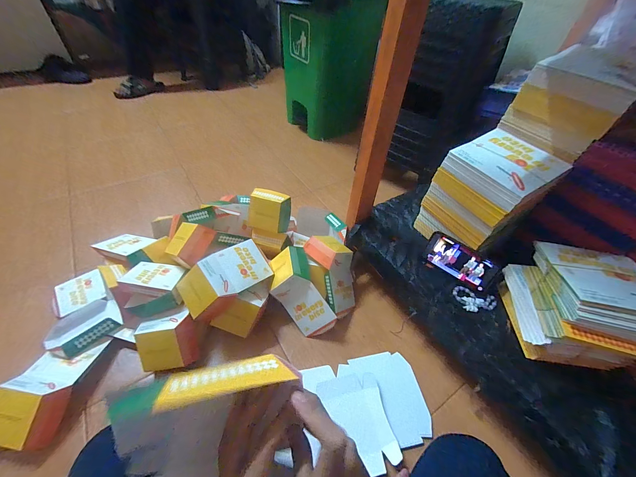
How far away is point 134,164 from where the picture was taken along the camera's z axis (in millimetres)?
1133

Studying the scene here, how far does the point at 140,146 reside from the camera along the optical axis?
1256mm

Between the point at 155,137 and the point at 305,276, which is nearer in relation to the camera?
the point at 305,276

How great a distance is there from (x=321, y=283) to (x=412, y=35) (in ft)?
1.777

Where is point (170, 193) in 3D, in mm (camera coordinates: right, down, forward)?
(-559, -172, 1017)

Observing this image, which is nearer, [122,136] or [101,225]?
[101,225]

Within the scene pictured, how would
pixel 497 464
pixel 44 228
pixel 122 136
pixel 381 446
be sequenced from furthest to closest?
pixel 122 136 > pixel 44 228 > pixel 381 446 > pixel 497 464

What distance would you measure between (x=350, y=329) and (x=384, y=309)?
12.8cm

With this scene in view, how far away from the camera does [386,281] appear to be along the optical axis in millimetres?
708

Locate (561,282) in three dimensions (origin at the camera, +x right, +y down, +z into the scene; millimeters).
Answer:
(421, 77, 463)

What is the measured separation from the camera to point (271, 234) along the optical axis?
2.480 ft

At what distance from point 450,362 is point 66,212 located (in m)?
1.290

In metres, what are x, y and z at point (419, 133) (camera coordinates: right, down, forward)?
(0.363, -0.374, 0.955)

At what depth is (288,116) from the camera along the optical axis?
150.2cm

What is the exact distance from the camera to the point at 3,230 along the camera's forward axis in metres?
0.864

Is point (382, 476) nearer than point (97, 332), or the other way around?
point (382, 476)

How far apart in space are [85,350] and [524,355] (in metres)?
0.920

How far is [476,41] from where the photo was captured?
0.746 meters

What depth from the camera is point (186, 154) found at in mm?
1234

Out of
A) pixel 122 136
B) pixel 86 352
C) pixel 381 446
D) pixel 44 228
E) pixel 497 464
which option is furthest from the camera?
pixel 122 136

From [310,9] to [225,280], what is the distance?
103.4 cm

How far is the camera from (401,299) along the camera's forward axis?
673 mm

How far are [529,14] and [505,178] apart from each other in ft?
2.709
